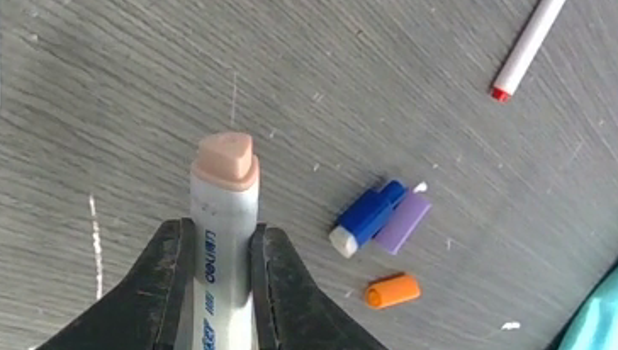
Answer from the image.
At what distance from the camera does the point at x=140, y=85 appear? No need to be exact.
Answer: In camera coordinates, the point at x=140, y=85 has a depth of 22 centimetres.
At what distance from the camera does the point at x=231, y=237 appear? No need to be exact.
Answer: In camera coordinates, the point at x=231, y=237 has a depth of 14 centimetres.
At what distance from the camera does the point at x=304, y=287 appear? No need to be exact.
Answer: In camera coordinates, the point at x=304, y=287 has a depth of 11 centimetres.
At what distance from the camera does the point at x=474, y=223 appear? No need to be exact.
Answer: In camera coordinates, the point at x=474, y=223 has a depth of 42 centimetres.
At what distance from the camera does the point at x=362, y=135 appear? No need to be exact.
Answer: In camera coordinates, the point at x=362, y=135 has a depth of 31 centimetres.
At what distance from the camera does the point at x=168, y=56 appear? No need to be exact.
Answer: In camera coordinates, the point at x=168, y=56 has a depth of 22 centimetres.
